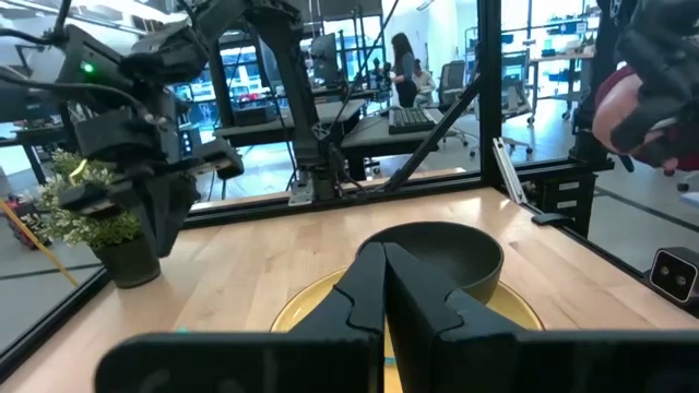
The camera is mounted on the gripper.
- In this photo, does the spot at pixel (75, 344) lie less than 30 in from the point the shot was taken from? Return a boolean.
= true
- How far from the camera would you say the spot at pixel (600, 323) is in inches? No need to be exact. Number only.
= 14
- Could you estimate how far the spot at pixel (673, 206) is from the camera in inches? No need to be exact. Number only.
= 93
